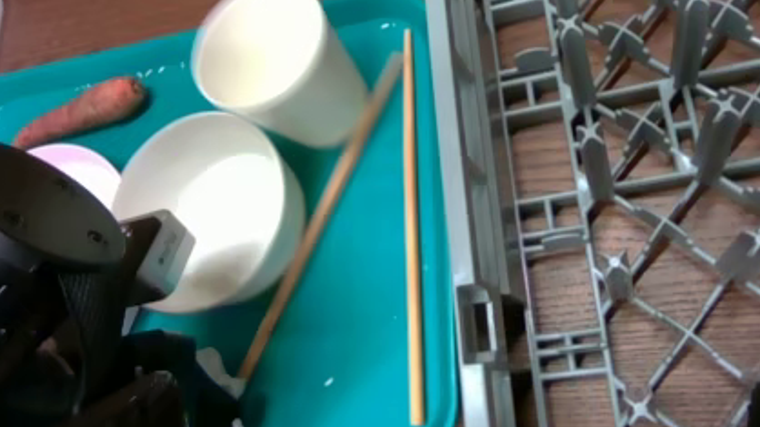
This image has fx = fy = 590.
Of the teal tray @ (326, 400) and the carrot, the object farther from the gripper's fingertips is the carrot.
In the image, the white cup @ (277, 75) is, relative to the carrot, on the right.
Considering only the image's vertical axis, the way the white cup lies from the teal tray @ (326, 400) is up.
